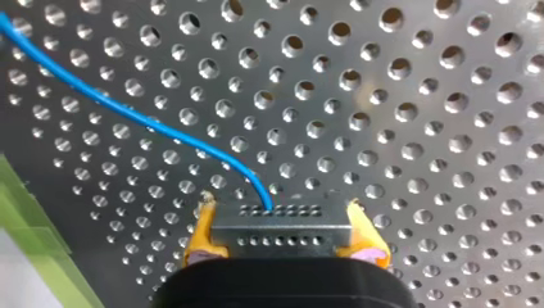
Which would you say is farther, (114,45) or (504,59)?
(114,45)

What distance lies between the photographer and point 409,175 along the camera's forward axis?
18.7 centimetres

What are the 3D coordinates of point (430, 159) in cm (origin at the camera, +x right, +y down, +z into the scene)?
(7.3, -0.2, 18.0)

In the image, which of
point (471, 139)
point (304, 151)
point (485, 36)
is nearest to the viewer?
point (485, 36)

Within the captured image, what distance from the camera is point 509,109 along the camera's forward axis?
16.1 cm

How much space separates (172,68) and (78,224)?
13.5 cm

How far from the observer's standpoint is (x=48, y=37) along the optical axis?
0.182 metres

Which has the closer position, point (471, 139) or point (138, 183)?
point (471, 139)

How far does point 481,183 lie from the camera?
0.182 m

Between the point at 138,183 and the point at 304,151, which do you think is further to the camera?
the point at 138,183

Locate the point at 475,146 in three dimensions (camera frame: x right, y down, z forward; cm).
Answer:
(9.0, -0.8, 17.3)

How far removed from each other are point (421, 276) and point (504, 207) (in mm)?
61

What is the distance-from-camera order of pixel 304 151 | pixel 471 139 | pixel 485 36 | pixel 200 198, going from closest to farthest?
pixel 485 36 → pixel 471 139 → pixel 304 151 → pixel 200 198

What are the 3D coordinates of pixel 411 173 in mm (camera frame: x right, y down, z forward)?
(66, 4, 186)

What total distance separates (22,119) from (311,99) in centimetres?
15.8

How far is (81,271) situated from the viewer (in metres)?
0.280

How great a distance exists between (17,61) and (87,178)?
0.234ft

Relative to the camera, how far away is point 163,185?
0.719 ft

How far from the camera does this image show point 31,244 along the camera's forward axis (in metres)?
0.272

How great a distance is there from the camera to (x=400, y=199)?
7.82 inches

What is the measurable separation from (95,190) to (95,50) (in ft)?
0.290

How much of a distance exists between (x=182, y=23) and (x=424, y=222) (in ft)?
0.500

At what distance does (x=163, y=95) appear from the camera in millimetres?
187
